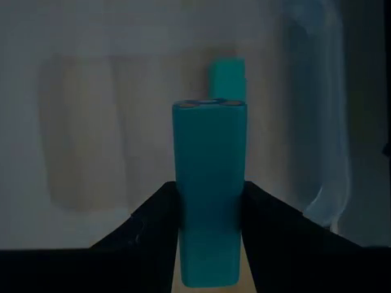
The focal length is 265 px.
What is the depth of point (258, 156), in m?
0.201
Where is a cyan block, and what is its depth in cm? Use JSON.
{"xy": [209, 163], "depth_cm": 8.2}
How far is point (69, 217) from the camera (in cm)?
18.4
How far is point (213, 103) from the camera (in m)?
0.080
